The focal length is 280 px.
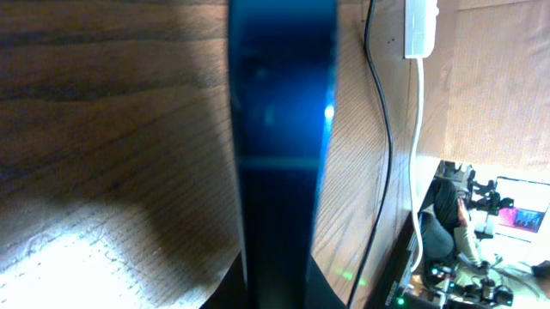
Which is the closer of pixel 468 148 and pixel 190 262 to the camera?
pixel 190 262

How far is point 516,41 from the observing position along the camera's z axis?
2.036 ft

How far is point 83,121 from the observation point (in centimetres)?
9.1

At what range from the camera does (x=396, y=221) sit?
0.476 m

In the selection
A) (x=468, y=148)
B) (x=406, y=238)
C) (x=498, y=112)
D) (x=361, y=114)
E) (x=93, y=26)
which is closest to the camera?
(x=93, y=26)

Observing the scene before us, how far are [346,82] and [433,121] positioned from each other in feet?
1.560

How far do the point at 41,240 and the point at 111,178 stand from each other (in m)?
0.027

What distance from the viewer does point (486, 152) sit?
76.7 centimetres

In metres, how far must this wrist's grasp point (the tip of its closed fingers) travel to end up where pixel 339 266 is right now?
0.229

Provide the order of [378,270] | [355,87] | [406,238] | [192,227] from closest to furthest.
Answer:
[192,227]
[355,87]
[378,270]
[406,238]

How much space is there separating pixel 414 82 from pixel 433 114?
22.9 centimetres

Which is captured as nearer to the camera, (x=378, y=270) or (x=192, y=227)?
(x=192, y=227)

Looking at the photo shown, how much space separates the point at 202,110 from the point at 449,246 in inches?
75.51

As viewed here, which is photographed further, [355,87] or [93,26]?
[355,87]

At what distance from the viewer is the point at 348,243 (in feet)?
0.999

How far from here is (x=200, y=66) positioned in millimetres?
124

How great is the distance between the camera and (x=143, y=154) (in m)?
0.108

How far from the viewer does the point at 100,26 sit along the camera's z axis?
0.091 m

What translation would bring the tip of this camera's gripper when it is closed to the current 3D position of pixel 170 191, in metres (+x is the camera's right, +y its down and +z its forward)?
(-0.045, -0.018, 0.026)

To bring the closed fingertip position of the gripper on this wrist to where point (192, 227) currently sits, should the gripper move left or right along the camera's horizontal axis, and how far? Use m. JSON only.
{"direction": "left", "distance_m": 0.040}

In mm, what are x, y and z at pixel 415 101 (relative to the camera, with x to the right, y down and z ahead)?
(221, -85, 444)

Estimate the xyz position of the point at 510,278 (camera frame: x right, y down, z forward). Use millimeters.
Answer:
(1392, 736, 1644)

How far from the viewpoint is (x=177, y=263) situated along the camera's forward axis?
0.130 meters

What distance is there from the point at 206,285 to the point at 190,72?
108 mm

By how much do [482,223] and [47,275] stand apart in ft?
8.995

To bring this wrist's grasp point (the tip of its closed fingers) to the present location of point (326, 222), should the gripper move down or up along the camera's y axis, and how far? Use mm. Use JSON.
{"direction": "down", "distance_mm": 28}

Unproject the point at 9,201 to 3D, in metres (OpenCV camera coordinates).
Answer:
(-0.078, 0.013, 0.080)
